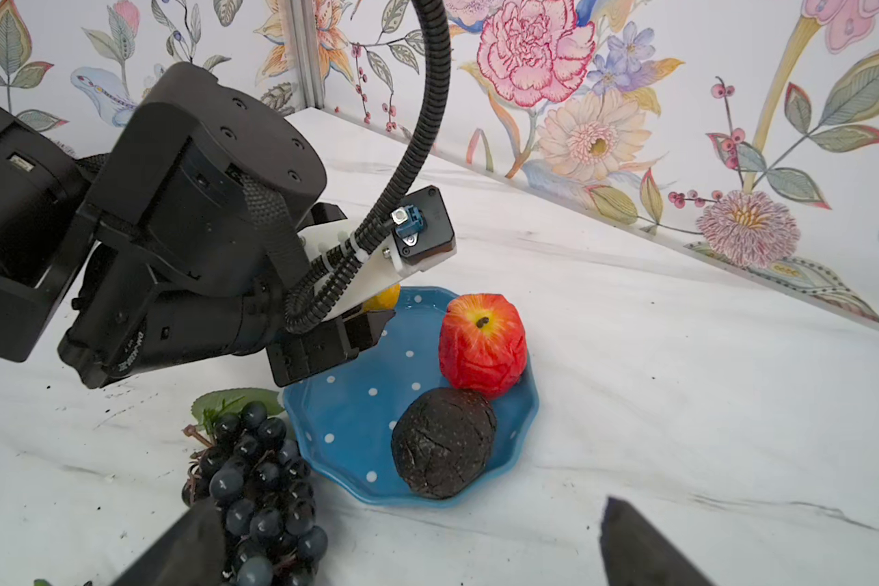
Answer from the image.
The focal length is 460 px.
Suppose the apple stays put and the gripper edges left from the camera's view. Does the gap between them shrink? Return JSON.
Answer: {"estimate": "no"}
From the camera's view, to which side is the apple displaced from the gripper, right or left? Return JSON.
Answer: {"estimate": "right"}
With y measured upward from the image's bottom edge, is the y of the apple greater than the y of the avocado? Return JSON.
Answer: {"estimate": "yes"}
